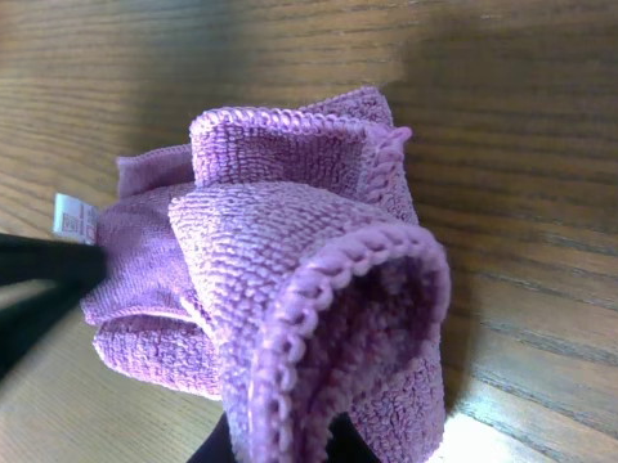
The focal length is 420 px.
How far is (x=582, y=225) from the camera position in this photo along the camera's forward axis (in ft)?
0.424

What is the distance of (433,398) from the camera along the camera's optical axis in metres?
0.135

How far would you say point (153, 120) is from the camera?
8.44 inches

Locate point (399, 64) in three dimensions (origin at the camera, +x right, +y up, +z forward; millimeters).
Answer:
(32, 60, 152)

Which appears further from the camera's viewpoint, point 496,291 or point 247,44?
point 247,44

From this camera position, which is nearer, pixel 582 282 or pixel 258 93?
pixel 582 282

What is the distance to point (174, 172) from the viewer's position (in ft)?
0.637

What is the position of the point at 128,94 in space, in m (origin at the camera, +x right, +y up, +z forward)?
(-0.100, 0.076, 0.224)

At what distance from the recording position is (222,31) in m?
0.190

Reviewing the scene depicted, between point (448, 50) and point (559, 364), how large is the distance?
0.352 ft

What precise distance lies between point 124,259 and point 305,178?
107mm

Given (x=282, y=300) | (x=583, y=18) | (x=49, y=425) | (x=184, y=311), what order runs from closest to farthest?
(x=282, y=300)
(x=583, y=18)
(x=184, y=311)
(x=49, y=425)

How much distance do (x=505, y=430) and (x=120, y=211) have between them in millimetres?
184

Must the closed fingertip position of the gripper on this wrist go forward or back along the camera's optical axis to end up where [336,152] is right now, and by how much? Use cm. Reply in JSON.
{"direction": "forward", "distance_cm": 2.9}

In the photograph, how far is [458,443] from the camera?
0.488 feet

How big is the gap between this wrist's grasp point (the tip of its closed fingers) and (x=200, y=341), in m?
0.097

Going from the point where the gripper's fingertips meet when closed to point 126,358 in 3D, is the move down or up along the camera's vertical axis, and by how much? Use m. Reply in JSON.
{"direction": "down", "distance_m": 0.026}

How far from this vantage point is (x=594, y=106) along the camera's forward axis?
126 millimetres

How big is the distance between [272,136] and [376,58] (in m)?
0.059

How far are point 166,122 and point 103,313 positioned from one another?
0.100 metres

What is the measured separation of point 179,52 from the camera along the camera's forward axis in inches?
8.02

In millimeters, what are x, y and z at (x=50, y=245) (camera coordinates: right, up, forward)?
(-107, -6, 165)

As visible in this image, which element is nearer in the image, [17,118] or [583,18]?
[583,18]

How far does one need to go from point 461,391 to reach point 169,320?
0.123m

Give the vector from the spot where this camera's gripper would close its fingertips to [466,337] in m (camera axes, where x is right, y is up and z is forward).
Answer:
(0.060, -0.002, 0.051)

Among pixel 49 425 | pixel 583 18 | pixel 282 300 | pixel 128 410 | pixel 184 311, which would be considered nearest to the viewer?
pixel 282 300

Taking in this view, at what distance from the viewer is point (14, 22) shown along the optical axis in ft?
0.914
